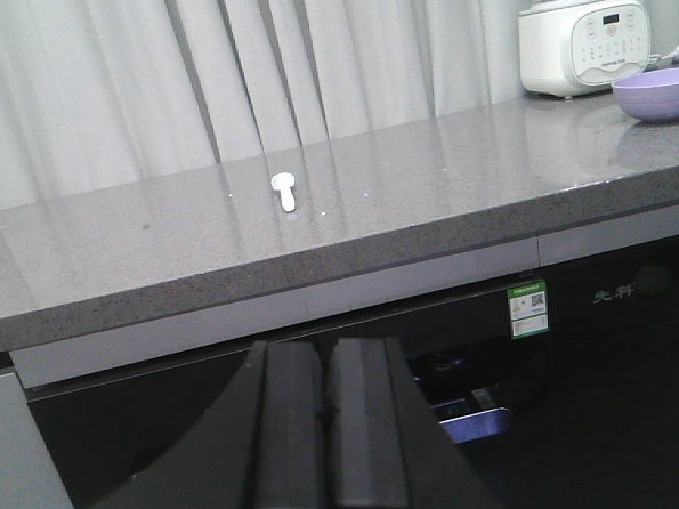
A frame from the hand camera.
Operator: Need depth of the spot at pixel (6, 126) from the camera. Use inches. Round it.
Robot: 44 in
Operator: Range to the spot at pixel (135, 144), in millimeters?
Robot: 1197 mm
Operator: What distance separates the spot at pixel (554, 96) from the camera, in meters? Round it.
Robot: 1.15 m
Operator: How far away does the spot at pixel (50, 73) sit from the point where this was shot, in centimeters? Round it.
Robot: 111 cm
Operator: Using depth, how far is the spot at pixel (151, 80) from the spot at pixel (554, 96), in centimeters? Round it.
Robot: 82 cm
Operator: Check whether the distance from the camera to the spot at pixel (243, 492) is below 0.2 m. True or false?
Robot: true
